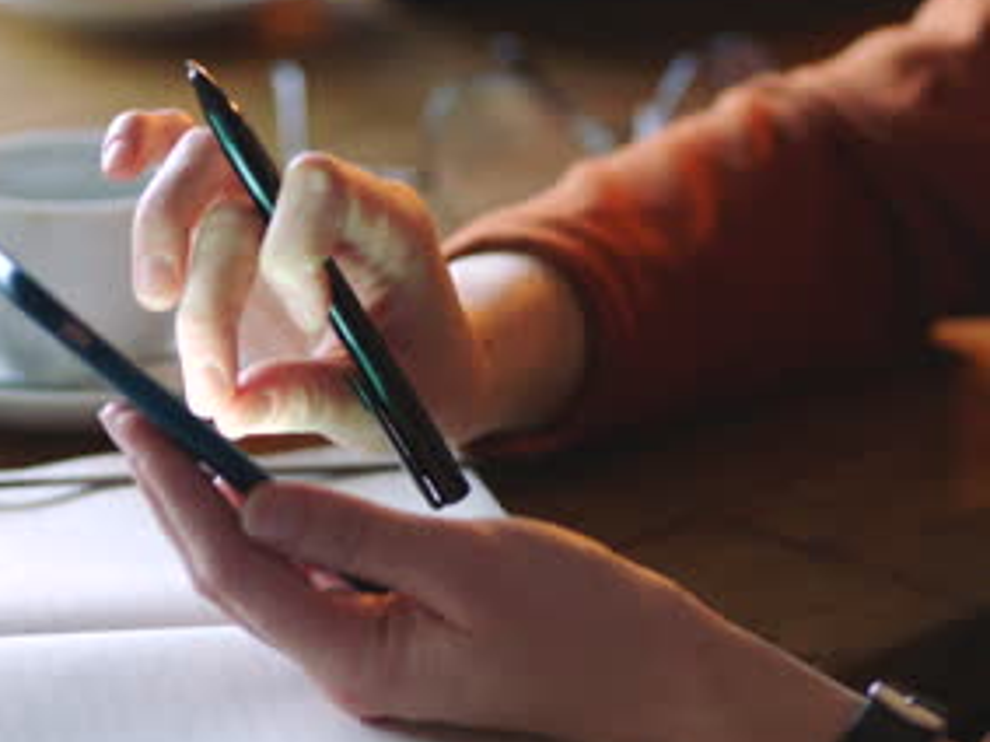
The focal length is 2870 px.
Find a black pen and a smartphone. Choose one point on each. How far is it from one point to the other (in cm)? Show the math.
Black pen: pixel (344, 316), depth ≈ 73.1 cm
Smartphone: pixel (103, 358), depth ≈ 67.3 cm
Difference in the image plane ≈ 6.1 cm
Depth difference = 73.1 - 67.3 = 5.8 cm
Straight-line distance = √(difference in the image plane² + depth difference²) = √(6.1² + 5.8²) = 8.4 cm
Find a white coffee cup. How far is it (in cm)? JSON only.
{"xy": [50, 246], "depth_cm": 84.1}
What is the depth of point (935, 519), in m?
0.816
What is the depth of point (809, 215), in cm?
92.8
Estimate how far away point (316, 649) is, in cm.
68.3
